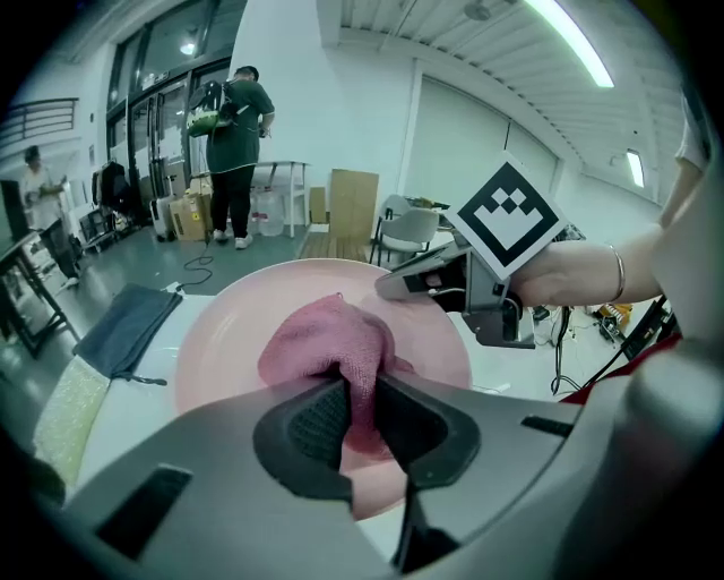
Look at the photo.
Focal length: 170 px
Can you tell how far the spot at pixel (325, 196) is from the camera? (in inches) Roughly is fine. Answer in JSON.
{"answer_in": 84}

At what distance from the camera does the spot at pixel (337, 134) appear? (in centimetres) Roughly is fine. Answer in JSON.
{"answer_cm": 171}

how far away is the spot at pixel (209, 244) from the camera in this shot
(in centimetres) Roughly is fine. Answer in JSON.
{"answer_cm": 142}

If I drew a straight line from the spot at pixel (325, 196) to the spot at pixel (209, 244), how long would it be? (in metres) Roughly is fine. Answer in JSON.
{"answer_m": 1.51}

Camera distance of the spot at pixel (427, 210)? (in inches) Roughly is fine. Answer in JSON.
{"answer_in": 45}

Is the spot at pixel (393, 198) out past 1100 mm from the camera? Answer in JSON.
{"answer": true}

